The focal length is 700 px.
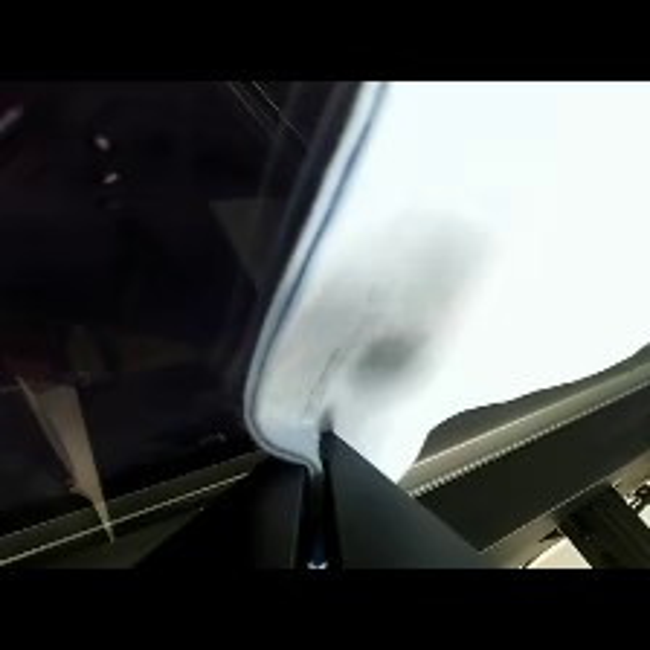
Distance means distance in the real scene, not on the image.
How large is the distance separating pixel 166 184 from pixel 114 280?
21mm

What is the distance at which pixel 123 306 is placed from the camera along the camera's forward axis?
0.420 feet

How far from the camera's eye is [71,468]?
15.8 cm

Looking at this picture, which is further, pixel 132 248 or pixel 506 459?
pixel 506 459

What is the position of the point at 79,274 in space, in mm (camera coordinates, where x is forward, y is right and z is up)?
(117, -38, 10)

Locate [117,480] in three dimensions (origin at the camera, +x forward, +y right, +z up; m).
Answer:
(0.173, -0.046, -0.036)

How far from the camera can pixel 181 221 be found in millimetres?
120

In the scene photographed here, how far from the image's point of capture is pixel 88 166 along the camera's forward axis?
0.102m

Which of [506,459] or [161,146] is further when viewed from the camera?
[506,459]

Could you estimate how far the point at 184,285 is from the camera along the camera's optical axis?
0.133 m

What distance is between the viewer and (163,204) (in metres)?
0.115

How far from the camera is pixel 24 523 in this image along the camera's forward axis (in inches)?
6.48

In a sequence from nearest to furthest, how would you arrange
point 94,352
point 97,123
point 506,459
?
point 97,123, point 94,352, point 506,459

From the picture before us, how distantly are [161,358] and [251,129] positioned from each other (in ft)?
0.181

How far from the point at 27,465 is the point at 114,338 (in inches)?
1.54

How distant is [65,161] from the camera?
9.9 centimetres

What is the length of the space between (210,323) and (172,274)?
2.0 centimetres

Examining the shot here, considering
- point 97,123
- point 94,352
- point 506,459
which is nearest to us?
point 97,123

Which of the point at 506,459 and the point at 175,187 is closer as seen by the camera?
the point at 175,187

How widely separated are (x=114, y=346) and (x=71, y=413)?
2.0cm

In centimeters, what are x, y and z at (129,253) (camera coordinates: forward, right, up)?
(11.9, -3.0, 1.4)

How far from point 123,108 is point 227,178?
0.081 feet

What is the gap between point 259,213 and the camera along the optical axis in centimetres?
12.9
